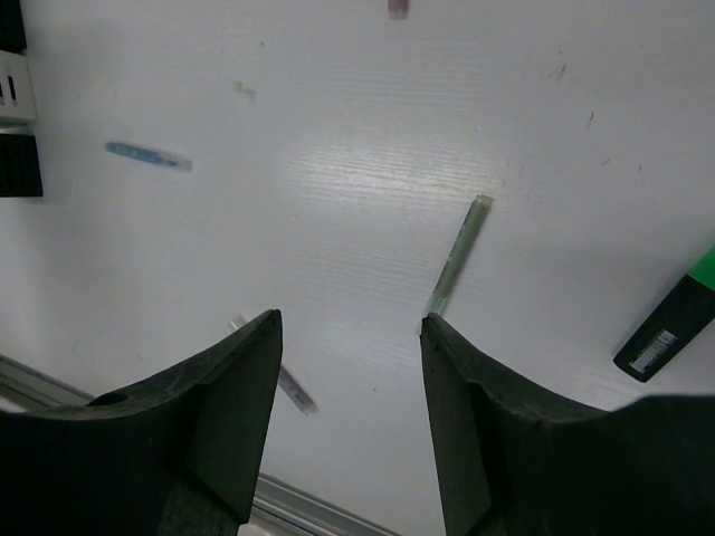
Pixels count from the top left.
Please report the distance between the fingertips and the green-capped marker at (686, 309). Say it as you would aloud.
Two hundred thirty millimetres
